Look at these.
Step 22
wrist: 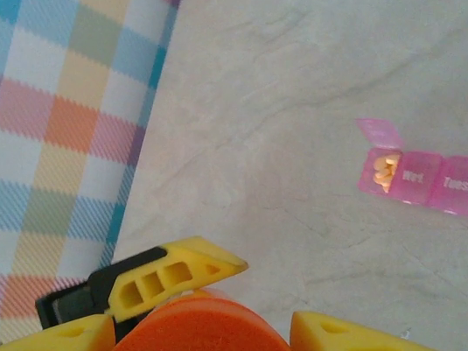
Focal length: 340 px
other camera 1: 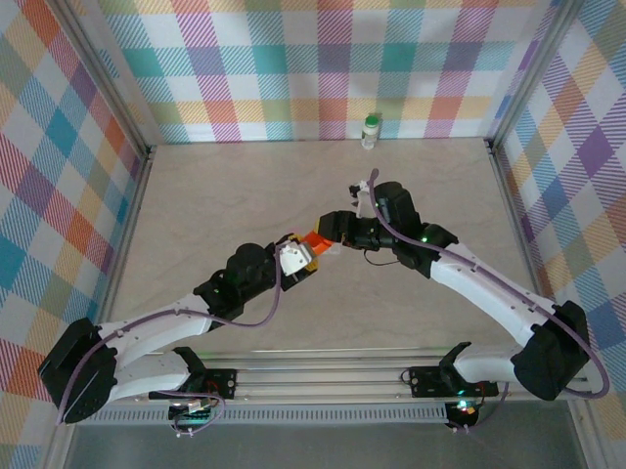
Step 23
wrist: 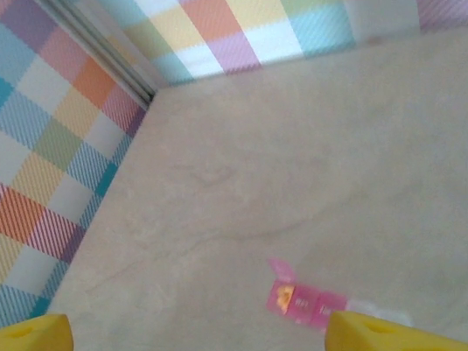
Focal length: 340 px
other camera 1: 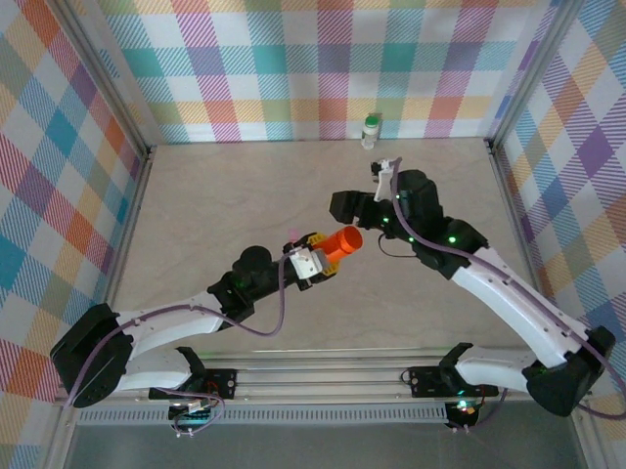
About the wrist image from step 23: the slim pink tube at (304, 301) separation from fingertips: 32.4 centimeters.
